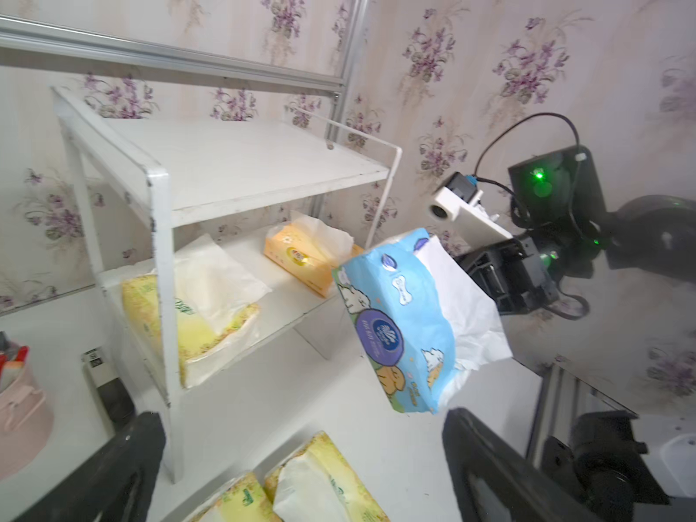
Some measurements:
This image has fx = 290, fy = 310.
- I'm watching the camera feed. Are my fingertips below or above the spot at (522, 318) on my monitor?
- below
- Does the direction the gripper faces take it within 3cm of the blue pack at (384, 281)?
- no
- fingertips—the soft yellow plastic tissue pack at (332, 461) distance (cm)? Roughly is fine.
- ~31cm
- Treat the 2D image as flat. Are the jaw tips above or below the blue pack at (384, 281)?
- below
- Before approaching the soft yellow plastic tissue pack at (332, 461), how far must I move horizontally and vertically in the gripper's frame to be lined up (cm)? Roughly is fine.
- right: 3cm; down: 28cm
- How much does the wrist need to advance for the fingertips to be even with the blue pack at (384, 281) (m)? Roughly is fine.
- ~0.14m
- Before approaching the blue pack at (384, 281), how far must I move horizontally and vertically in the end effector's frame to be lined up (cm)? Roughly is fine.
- right: 6cm; down: 4cm
